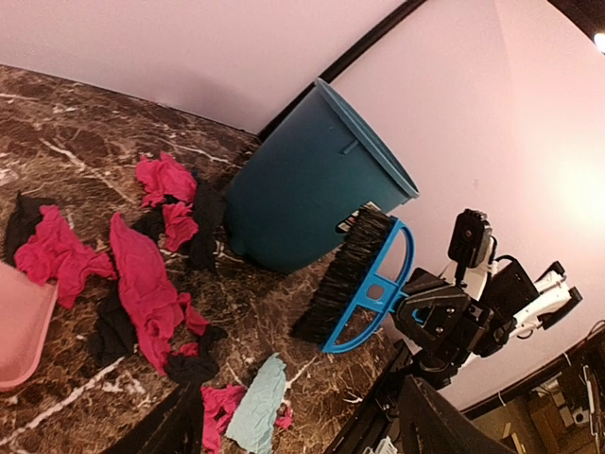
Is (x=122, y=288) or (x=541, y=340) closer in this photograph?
(x=122, y=288)

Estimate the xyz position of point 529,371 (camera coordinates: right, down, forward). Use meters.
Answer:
(0.611, 0.371, 0.630)

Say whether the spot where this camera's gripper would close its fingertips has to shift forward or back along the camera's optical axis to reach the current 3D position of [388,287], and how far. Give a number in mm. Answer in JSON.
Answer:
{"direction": "forward", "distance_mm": 149}

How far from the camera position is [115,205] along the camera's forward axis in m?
0.38

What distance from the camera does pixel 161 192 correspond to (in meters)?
0.44

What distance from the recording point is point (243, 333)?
1.379 ft

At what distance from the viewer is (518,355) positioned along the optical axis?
2.135 ft

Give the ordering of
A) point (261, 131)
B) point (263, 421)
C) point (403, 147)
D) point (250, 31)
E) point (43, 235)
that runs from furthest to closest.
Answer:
point (261, 131) > point (403, 147) > point (250, 31) > point (263, 421) > point (43, 235)

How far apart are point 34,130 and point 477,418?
1135mm

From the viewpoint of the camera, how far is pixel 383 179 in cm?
40.6

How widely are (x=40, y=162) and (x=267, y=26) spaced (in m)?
0.55

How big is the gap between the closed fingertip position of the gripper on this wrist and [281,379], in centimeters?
32.8

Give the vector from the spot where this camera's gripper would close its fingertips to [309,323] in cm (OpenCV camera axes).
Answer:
(0.7, 0.7, 11.0)

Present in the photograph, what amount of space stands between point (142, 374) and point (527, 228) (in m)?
0.82

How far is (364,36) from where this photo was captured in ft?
2.68

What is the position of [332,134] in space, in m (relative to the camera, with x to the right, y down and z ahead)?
(0.048, -0.118, 0.398)

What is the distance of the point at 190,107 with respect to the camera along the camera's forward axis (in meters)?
0.72

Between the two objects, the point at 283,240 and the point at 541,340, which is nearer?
the point at 283,240

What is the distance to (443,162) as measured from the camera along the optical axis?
0.75m

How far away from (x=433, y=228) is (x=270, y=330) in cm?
51.1

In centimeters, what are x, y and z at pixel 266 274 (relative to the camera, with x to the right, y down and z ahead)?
(-4.8, 7.9, 54.5)

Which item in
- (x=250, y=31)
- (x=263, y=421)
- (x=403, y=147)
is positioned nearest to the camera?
(x=263, y=421)

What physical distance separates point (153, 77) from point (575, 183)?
3.246 feet

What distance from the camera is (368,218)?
0.668 ft

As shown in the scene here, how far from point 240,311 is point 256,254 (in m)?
0.10

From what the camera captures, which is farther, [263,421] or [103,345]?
[263,421]

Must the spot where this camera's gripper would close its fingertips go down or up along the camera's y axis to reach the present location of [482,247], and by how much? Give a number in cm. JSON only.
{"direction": "up", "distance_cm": 3.6}
